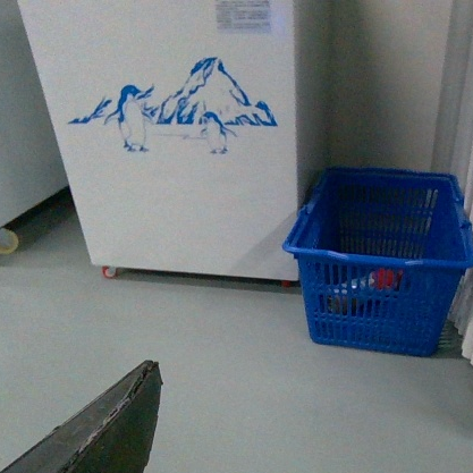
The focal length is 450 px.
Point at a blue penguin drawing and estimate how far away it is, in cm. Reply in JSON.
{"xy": [214, 131], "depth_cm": 86.9}
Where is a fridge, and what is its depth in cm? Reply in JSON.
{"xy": [186, 104], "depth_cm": 85.1}
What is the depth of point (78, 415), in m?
0.081
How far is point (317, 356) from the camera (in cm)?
89.6
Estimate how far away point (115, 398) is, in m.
0.084
